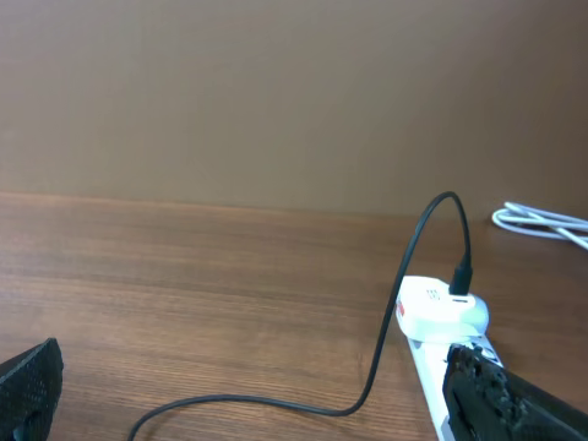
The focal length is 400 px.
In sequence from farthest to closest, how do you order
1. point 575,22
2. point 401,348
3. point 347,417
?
point 575,22 → point 401,348 → point 347,417

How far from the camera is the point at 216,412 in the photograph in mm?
294

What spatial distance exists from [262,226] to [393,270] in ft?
0.64

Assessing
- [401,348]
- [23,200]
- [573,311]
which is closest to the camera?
[401,348]

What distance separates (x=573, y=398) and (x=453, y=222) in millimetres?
342

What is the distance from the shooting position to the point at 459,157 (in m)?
0.62

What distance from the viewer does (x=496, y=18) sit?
53.6cm

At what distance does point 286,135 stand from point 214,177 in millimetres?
131

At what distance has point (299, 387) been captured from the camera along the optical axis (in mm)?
325

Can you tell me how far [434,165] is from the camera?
0.62 metres

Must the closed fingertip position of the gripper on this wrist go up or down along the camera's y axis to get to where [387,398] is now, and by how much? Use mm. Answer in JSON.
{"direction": "down", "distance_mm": 108}

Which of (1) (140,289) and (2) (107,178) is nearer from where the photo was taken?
(1) (140,289)

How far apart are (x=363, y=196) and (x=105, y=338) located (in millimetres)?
432

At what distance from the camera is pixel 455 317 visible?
34.4 centimetres

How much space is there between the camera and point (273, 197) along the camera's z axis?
2.108 ft

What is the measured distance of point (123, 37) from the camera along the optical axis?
1.756 ft

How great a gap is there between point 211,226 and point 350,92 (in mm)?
277

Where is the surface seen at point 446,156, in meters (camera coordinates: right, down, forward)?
(0.225, -0.096, 0.616)

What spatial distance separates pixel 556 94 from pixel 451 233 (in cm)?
23.2

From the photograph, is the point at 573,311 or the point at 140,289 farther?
the point at 573,311

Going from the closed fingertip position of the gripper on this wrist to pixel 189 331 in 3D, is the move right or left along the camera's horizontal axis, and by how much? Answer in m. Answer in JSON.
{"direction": "left", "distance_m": 0.091}

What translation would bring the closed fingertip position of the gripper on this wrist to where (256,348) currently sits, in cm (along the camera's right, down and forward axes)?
(-2.5, 8.2, 26.6)

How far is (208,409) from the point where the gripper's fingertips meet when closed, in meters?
0.24

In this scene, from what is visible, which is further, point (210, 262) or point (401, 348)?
point (210, 262)

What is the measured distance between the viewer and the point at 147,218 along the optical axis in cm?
58.1

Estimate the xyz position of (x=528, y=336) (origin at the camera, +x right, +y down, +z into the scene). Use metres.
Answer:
(0.230, 0.115, 0.415)

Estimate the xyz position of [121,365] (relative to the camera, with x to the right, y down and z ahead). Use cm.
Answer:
(-14.6, 12.4, 32.4)
